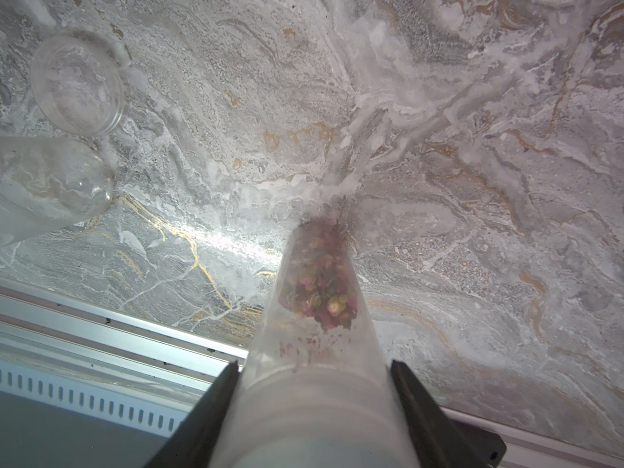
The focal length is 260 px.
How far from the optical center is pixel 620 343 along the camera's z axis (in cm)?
24.9

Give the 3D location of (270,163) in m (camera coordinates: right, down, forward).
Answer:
(-0.035, -0.056, 0.219)

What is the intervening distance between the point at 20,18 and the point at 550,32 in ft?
1.307

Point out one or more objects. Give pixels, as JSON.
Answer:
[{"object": "tall jar", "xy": [319, 308]}]

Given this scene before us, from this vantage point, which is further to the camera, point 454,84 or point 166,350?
point 166,350

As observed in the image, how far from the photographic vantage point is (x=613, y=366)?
0.256 metres

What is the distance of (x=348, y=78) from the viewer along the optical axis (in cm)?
20.1

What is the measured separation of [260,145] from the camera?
0.708ft

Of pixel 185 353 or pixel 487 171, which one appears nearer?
pixel 487 171

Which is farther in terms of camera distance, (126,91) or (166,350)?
(166,350)

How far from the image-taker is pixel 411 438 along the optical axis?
76 millimetres

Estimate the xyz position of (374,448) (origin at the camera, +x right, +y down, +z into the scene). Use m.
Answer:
(0.016, 0.050, 0.066)

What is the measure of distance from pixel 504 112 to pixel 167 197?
285 millimetres

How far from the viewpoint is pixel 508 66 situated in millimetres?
195

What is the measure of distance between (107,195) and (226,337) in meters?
0.162

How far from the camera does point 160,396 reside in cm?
28.5

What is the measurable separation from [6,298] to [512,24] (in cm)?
49.9

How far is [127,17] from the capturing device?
0.196m
